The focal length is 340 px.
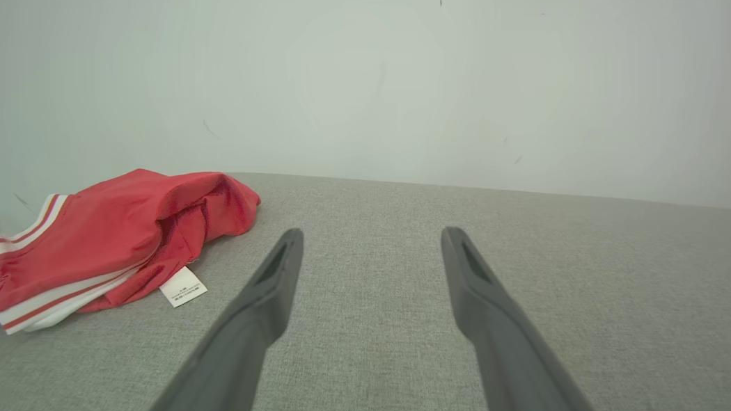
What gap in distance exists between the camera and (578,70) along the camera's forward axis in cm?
57.6

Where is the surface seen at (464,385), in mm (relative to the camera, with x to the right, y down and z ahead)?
(63, 114, 204)

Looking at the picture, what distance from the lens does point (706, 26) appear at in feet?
1.753

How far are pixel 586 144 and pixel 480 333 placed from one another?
2.246ft

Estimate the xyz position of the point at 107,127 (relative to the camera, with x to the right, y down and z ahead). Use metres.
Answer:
(-0.502, -0.152, 0.659)

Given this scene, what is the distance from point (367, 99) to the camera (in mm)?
615

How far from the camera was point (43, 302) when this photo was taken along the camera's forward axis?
0.743ft

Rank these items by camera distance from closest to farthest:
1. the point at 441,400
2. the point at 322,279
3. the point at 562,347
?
the point at 441,400, the point at 562,347, the point at 322,279

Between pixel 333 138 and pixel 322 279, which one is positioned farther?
pixel 333 138

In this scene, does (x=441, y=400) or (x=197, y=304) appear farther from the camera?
(x=197, y=304)

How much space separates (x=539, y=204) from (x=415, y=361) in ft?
1.026

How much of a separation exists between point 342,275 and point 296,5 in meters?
0.483

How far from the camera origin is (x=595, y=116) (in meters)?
0.603

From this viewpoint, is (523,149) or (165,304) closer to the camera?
(165,304)

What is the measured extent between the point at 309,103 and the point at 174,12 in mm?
265

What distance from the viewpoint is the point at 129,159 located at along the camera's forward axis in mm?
684

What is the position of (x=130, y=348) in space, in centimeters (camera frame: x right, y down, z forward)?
(-16.1, 9.8, 22.2)

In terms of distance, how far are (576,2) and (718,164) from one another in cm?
43.2

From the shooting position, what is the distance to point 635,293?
10.99 inches

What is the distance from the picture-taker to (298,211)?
38.7 cm

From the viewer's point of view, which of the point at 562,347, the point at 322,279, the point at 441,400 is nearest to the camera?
the point at 441,400

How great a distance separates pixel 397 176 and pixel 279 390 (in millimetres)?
510

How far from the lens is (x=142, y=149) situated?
0.673 metres
